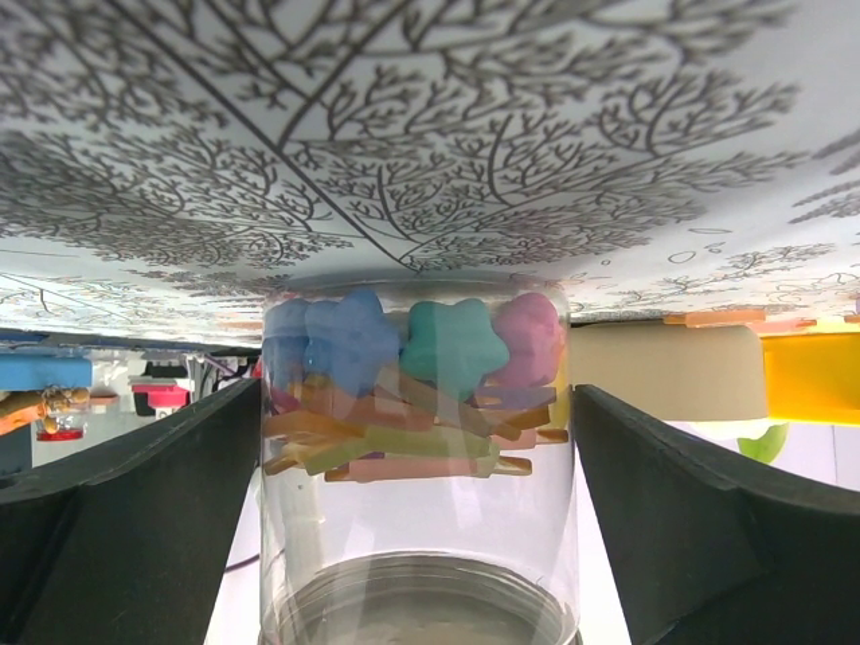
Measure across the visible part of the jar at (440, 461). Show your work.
Physical span ≈ 7.6 cm
Opposite edges: (264, 461), (573, 461)
Span in pixels = 573 - 264 = 309 px
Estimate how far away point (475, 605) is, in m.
0.114
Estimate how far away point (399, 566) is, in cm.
11.1
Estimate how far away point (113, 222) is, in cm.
7.3
